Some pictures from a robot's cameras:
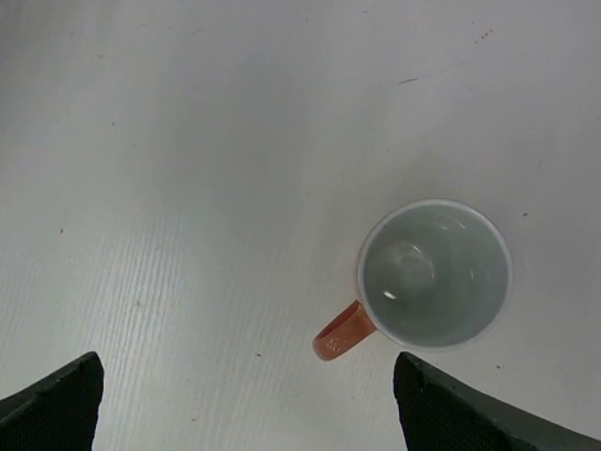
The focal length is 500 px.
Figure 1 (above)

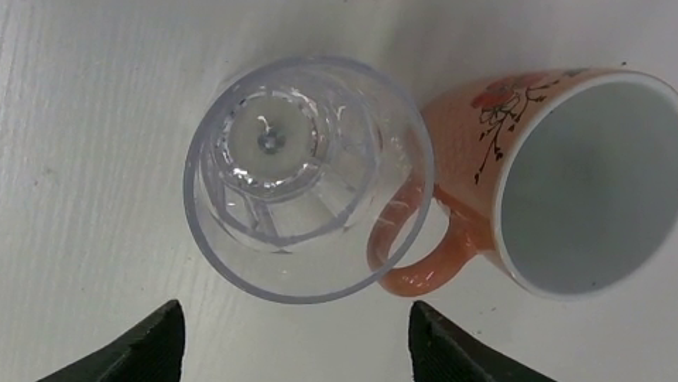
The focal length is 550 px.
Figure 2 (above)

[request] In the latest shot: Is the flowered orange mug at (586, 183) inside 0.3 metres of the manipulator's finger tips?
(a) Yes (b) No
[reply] a
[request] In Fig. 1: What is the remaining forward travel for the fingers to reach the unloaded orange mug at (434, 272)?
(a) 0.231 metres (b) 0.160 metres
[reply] b
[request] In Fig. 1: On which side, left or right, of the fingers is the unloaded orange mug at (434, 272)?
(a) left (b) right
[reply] b
